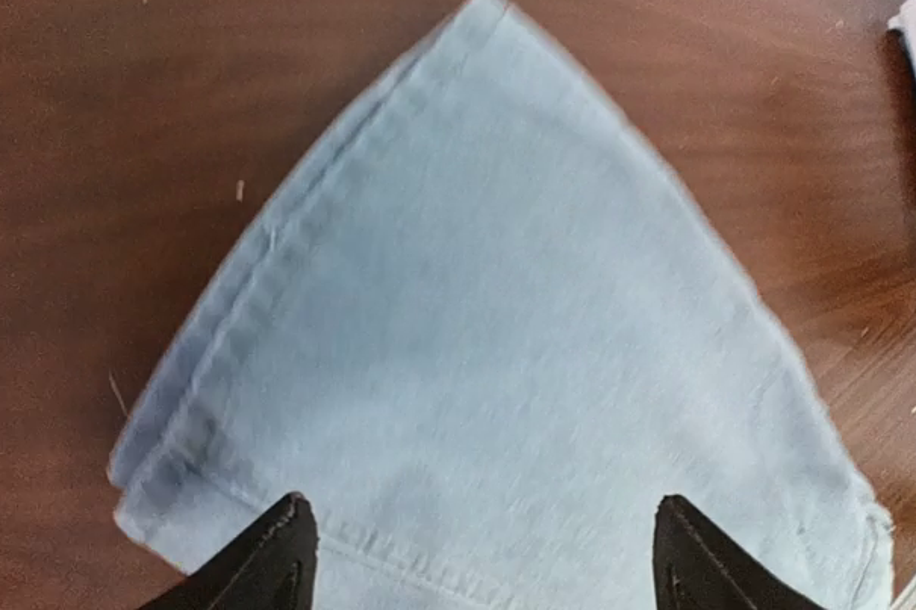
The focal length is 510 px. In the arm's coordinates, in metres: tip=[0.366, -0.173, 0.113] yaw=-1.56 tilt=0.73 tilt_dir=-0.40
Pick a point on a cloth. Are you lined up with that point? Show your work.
Cloth: at (482, 333)
Going straight down, the gripper lands at: (398, 456)
Offset right in the image ≈ 0.034 m
Offset up in the image ≈ 0.050 m
Image right, in the arm's axes = (cos(yaw), sin(yaw)) = (cos(-1.56), sin(-1.56)) = (0.011, -1.000)
Image up, in the arm's axes = (-sin(yaw), cos(yaw)) = (1.000, 0.011)
Move = offset right · image right + offset up · image up = 0.034 · (0.011, -1.000) + 0.050 · (1.000, 0.011) = (0.050, -0.033) m
Target = tip + move = (0.366, -0.173) + (0.050, -0.033) = (0.416, -0.206) m
Distance to move = √(0.050² + (-0.033)²) = 0.060 m
Lined up (within 0.02 m)? 0.060 ≥ 0.02, so no
